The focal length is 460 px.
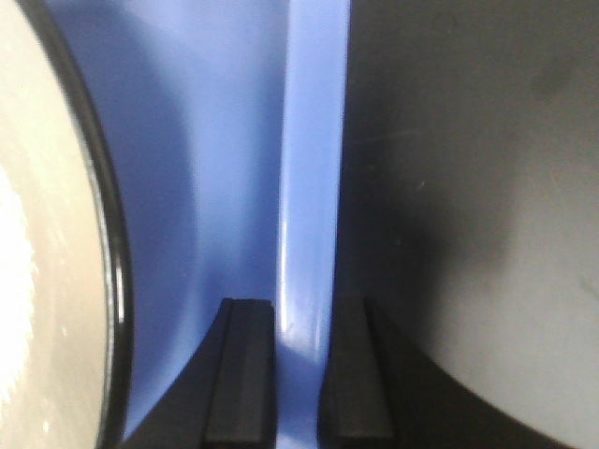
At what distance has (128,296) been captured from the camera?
0.093 metres

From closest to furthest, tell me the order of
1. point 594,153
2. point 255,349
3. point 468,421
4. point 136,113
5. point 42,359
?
point 468,421 < point 255,349 < point 42,359 < point 136,113 < point 594,153

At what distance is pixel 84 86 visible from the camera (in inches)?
3.75

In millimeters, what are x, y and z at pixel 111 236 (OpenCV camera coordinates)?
(-36, 5, 91)

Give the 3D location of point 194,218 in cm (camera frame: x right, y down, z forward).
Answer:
(-3.4, 0.3, 15.2)

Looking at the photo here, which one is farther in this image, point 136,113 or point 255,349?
point 136,113

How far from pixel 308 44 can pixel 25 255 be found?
10.4 centimetres

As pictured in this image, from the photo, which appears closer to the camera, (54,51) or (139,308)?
(54,51)

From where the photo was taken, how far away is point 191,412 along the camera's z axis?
70mm

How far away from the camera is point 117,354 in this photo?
9.6 cm

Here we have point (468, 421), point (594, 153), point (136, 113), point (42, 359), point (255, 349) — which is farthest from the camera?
point (594, 153)

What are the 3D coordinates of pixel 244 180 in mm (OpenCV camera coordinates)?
(-18, -10, 150)

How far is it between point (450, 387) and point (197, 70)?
0.118 metres

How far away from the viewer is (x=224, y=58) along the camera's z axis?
14.7 cm

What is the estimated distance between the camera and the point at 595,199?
20.3 cm

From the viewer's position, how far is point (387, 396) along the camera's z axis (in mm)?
74

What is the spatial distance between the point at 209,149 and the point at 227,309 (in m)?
0.067

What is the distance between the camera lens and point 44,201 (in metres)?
0.129

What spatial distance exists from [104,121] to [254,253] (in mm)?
65

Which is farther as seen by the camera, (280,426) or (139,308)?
(139,308)

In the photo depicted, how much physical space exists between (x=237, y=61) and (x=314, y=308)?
0.286ft

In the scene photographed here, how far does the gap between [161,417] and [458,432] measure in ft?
0.137

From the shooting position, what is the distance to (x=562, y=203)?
0.648ft
